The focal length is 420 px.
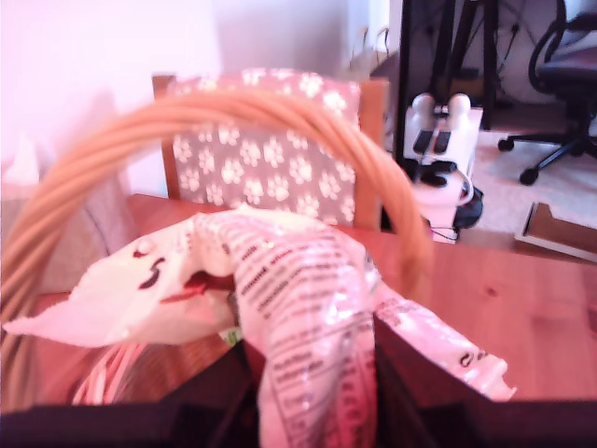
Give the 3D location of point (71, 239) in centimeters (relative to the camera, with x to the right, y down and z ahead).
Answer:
(-23.6, 1.0, 42.8)

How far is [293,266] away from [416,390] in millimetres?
35

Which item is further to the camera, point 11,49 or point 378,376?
point 11,49

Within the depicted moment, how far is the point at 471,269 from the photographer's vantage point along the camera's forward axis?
0.444 m

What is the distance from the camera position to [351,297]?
3.80 inches

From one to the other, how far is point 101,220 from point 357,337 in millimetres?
411

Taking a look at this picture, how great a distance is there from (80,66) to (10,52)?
8.7cm

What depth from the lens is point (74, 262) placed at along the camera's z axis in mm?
443

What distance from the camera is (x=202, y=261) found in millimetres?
117

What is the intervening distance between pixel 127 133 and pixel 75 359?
0.342m

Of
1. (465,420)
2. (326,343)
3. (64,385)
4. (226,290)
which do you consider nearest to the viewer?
(465,420)

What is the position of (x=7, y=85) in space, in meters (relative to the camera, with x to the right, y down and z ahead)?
(-0.321, -0.155, 0.455)

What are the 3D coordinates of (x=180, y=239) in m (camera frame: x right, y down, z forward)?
(-0.035, 0.003, 0.118)

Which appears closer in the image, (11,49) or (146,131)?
(146,131)

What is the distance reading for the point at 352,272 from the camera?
0.102m

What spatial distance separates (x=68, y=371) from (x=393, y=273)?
0.324 meters

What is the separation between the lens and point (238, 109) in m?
0.129

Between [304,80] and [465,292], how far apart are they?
28.6 centimetres

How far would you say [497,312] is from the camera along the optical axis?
1.278ft

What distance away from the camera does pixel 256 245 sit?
0.324 feet

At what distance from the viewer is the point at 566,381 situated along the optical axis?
324 mm

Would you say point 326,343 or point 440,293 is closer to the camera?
point 326,343

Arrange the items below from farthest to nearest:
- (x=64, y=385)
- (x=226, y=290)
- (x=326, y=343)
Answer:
(x=64, y=385), (x=226, y=290), (x=326, y=343)
